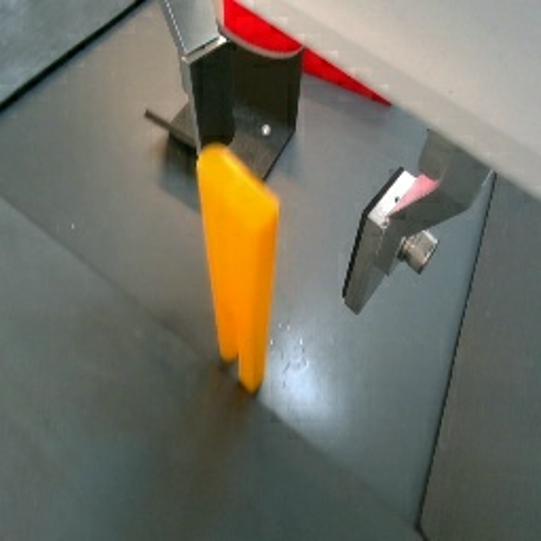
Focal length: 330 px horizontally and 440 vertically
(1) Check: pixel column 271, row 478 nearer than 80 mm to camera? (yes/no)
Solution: no
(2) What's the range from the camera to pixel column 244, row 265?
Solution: 5.8 in
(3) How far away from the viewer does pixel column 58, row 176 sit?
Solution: 13.1 in
